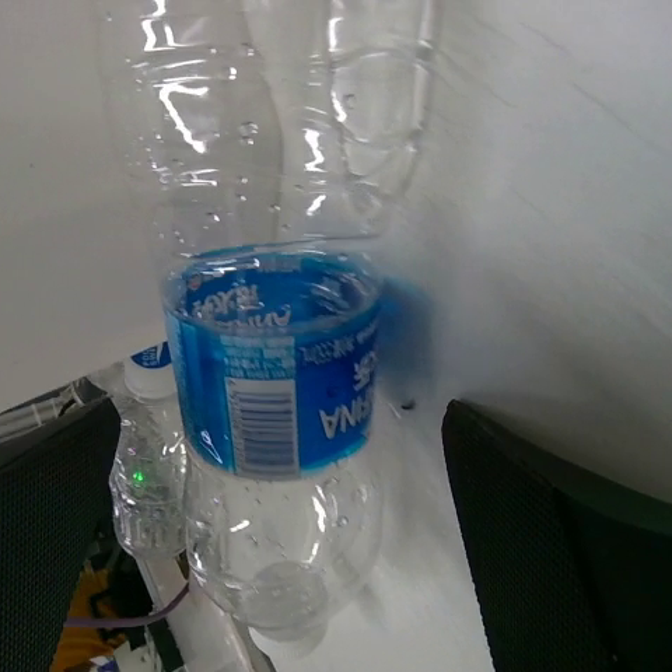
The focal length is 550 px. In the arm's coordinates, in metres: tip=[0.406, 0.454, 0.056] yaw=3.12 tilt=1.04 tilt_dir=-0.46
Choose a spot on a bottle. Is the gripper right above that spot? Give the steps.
Bottle: at (268, 118)
Where the gripper would land: (280, 405)
Error right in the image ≈ -0.042 m
Error up in the image ≈ 0.068 m
Image right, in the arm's axes = (cos(yaw), sin(yaw)) = (cos(3.12), sin(3.12)) = (-1.000, 0.022)
Image up, in the arm's axes = (-sin(yaw), cos(yaw)) = (-0.022, -1.000)
Move = error right * image right + error up * image up = -0.042 * (-1.000, 0.022) + 0.068 * (-0.022, -1.000) = (0.041, -0.069) m
New position = tip + move = (0.406, 0.454) + (0.041, -0.069) = (0.447, 0.385) m
Length of the move = sqrt(0.041^2 + (-0.069)^2) = 0.080 m
Lined up (within 0.02 m)? 0.080 >= 0.02, so no
